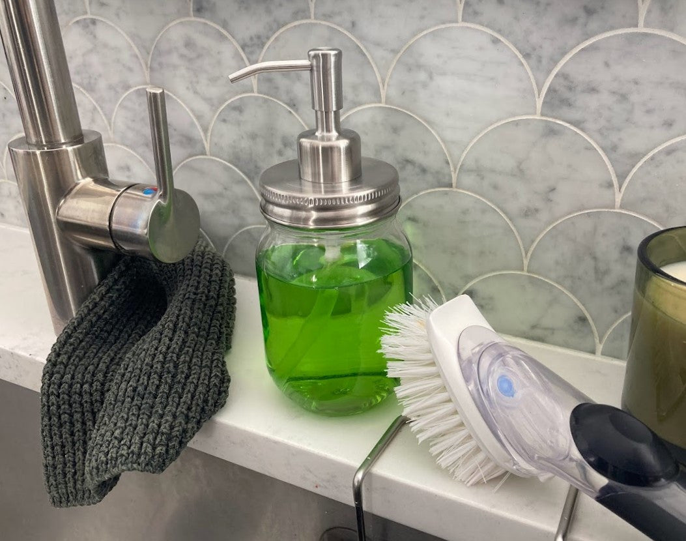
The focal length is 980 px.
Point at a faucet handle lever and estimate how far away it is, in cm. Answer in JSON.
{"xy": [160, 144], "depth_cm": 52.0}
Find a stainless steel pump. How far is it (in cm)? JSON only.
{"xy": [325, 160], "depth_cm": 49.3}
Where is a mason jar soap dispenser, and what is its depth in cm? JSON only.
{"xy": [328, 257], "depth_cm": 51.4}
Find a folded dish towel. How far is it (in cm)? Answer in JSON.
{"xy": [135, 374], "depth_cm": 52.3}
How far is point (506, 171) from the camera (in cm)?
54.3
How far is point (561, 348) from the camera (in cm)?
57.5
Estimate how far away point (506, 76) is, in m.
0.521
